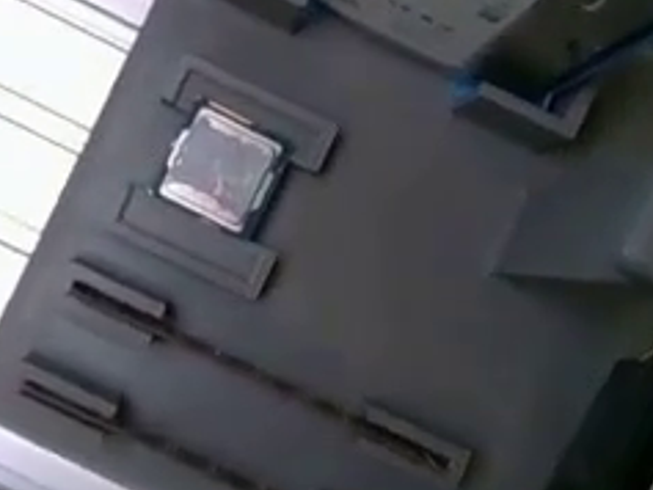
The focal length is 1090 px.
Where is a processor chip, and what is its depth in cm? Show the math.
Pixel: (221, 172)
Edges: (172, 144), (271, 191)
Apparent size = √((271 - 172)² + (191 - 144)²) = 110 px
Physical size ≈ 3.6 cm
Distance = focal length × physical size / apparent size = 1090 × 3.6 / 110 = 35.7 cm
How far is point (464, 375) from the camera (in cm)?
37.1
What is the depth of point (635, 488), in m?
0.300
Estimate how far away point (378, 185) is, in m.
0.370
